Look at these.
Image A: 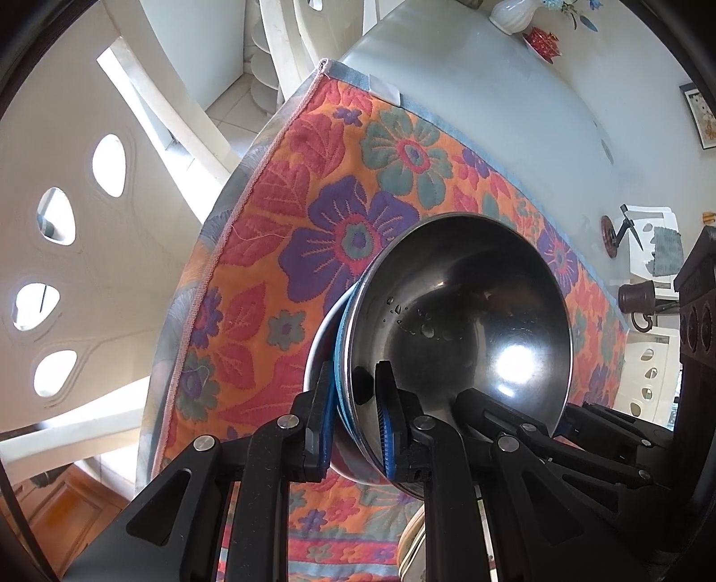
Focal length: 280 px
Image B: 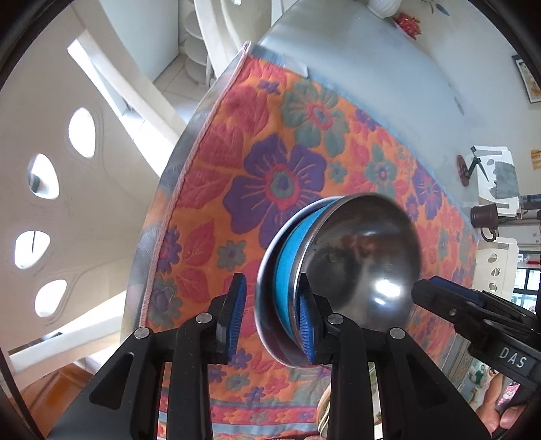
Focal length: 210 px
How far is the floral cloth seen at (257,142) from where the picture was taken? 19.3 centimeters
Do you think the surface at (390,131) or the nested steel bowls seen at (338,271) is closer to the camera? the nested steel bowls seen at (338,271)
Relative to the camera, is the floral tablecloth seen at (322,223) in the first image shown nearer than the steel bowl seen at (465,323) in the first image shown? no
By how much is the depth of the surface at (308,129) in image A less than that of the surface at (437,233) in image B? 10.1 centimeters
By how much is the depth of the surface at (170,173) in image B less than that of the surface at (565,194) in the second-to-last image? 14.7 centimeters
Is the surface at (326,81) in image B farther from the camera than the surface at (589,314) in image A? no
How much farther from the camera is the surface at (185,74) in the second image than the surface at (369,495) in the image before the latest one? 65.8 centimeters
